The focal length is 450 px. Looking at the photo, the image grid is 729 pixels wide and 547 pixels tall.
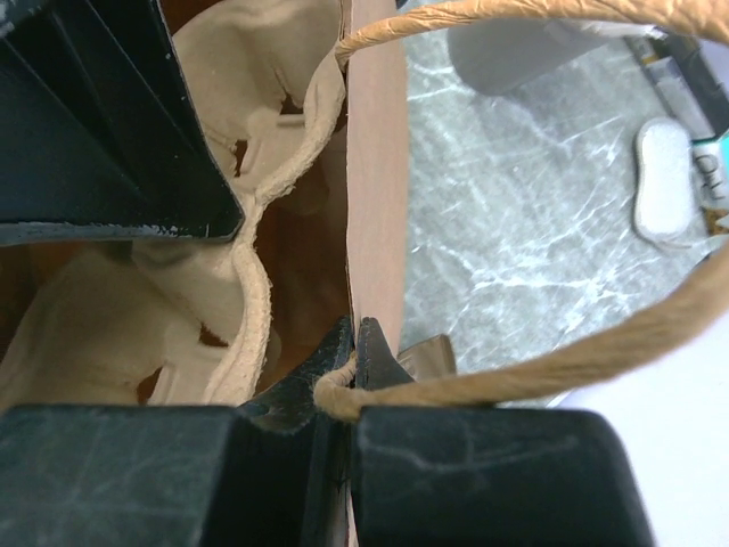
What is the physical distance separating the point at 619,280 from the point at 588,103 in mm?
226

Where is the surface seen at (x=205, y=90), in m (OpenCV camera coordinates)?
(-0.075, -0.080, 0.198)

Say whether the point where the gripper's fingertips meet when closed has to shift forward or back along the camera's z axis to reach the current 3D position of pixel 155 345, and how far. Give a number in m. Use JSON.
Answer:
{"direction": "forward", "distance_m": 0.024}

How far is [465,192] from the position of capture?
1.627 ft

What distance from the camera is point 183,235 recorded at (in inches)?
5.03

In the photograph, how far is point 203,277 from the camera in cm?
14.2

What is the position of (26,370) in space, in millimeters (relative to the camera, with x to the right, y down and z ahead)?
(-117, 34, 149)

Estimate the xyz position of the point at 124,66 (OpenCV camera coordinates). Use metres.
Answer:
(-0.057, -0.047, 0.102)

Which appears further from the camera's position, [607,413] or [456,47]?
[607,413]

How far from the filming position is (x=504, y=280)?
0.52 meters

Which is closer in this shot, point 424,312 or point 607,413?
point 424,312

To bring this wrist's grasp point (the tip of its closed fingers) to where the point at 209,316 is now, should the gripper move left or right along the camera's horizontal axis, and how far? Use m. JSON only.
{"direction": "left", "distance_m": 0.052}

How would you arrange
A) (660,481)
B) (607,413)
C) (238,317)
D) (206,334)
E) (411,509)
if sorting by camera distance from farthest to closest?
(607,413)
(660,481)
(206,334)
(238,317)
(411,509)

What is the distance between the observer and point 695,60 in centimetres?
52.9

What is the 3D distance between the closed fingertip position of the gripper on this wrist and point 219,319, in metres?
0.05

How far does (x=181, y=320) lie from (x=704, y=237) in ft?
2.27

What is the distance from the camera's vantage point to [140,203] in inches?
4.42

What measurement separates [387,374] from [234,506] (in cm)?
6.0

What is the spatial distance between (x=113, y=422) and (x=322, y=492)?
38 millimetres

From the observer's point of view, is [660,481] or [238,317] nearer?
[238,317]

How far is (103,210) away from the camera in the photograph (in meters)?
0.10

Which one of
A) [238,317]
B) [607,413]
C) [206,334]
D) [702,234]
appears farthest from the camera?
[702,234]

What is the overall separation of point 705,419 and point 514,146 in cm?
36.1

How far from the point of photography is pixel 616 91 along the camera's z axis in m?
0.55

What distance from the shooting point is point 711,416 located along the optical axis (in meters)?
0.47

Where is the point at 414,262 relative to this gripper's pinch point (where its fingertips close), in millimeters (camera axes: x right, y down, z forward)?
(49, -27, 334)

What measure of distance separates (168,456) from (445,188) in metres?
0.48
